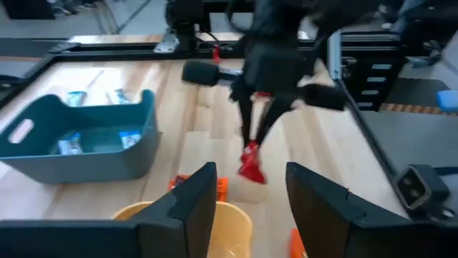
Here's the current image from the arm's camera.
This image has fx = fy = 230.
Splitting the image down the middle, would the left piece hold more or less of the teal basket at pixel 107,162 than the right piece?
Options: more | less
more
Would the centre of the photo get closer to the teal basket at pixel 107,162 if the teal basket at pixel 107,162 were nudged slightly rightward?
Options: yes | no
yes
